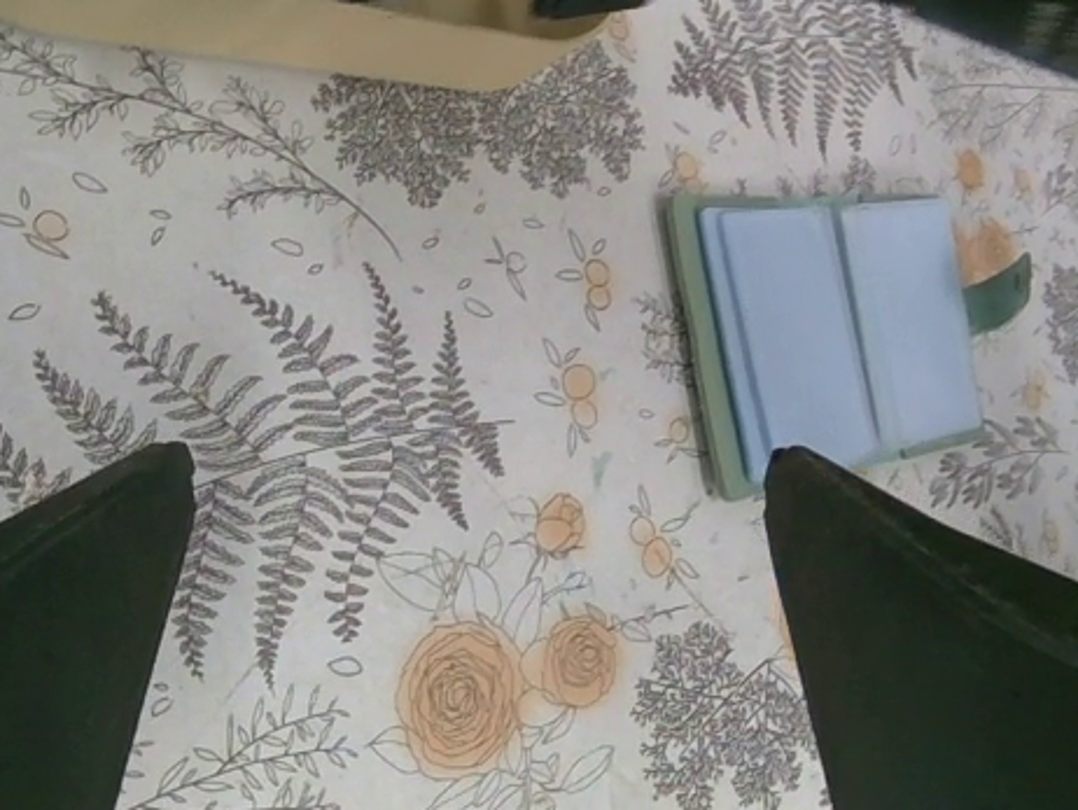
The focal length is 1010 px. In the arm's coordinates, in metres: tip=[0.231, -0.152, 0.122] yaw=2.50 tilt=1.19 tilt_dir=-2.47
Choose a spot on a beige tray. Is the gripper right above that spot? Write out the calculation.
Beige tray: pixel (451, 36)
Spot straight below the gripper: (231, 508)
Offset right in the image: about 0.041 m
Offset up in the image: about 0.124 m
Image right, in the arm's axes = (cos(yaw), sin(yaw)) = (cos(2.50), sin(2.50)) = (-0.801, 0.598)
Image up, in the arm's axes = (-sin(yaw), cos(yaw)) = (-0.598, -0.801)
Move = offset right * image right + offset up * image up = 0.041 * (-0.801, 0.598) + 0.124 * (-0.598, -0.801) = (-0.107, -0.075) m
Goal = tip + move = (0.231, -0.152) + (-0.107, -0.075) = (0.124, -0.227) m
Length of the move = sqrt((-0.107)^2 + (-0.075)^2) = 0.131 m
Lined up (within 0.02 m)? 0.131 >= 0.02, so no
